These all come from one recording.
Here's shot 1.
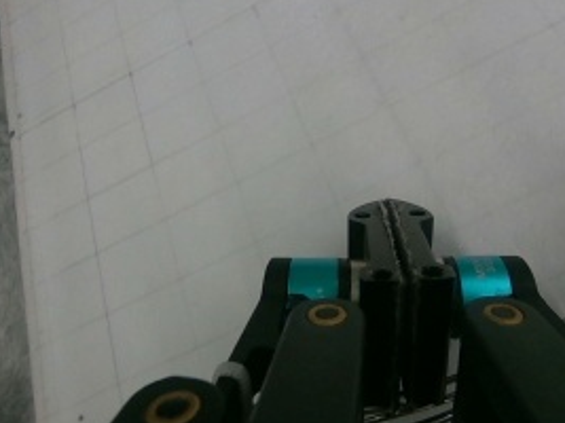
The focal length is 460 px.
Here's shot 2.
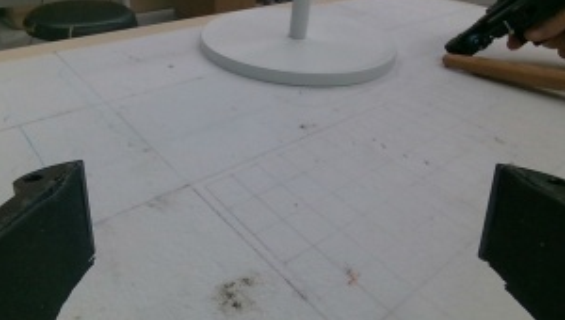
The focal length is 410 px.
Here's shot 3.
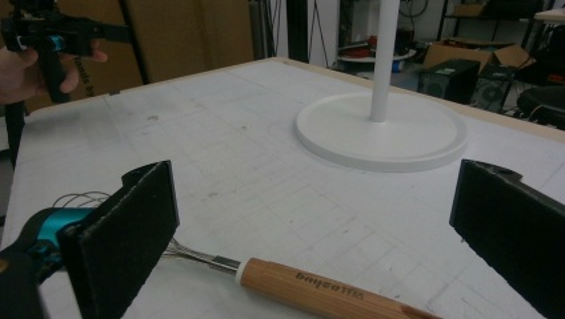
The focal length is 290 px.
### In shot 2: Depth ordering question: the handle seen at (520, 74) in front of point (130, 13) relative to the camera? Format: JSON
{"answer": true}

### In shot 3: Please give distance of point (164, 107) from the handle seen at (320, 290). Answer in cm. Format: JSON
{"answer_cm": 42.2}

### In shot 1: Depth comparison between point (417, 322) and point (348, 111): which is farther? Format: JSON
{"answer": "point (348, 111)"}

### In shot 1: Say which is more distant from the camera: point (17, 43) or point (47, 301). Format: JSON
{"answer": "point (17, 43)"}

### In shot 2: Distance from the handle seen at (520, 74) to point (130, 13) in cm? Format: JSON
{"answer_cm": 106.7}

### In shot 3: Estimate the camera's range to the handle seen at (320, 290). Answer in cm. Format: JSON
{"answer_cm": 16.2}

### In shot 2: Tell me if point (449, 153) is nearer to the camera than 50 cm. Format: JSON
{"answer": true}

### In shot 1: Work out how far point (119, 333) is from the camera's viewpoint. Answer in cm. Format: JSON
{"answer_cm": 13.3}

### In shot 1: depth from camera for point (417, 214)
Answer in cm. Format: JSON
{"answer_cm": 9.0}

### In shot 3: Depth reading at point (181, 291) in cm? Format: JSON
{"answer_cm": 18.9}

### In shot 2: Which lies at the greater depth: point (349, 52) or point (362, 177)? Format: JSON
{"answer": "point (349, 52)"}

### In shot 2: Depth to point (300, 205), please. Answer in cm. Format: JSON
{"answer_cm": 23.7}

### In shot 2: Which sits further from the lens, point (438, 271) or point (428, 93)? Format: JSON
{"answer": "point (428, 93)"}

